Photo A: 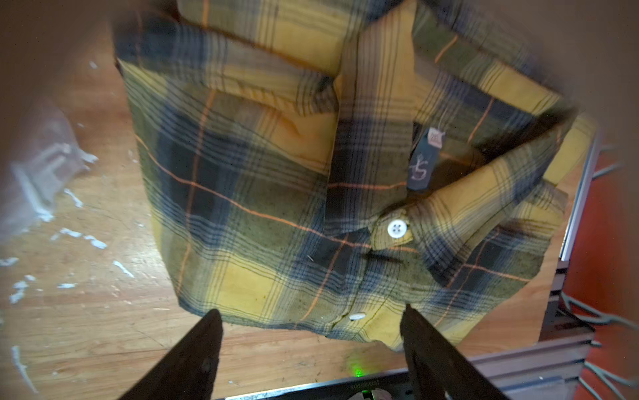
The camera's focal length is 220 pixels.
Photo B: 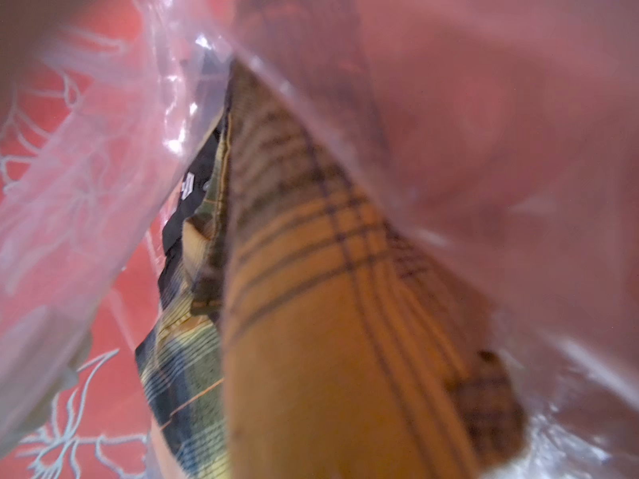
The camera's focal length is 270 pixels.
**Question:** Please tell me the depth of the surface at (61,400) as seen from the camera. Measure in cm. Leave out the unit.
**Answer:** 53

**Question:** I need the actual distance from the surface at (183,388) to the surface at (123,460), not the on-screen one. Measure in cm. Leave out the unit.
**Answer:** 54

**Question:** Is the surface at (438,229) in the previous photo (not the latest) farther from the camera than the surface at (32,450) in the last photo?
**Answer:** no

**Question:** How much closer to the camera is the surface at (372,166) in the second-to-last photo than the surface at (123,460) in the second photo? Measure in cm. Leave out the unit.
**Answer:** 43

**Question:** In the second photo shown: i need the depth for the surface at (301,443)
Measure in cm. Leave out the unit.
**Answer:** 6

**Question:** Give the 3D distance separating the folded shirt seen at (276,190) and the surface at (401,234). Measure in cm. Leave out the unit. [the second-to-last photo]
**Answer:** 9

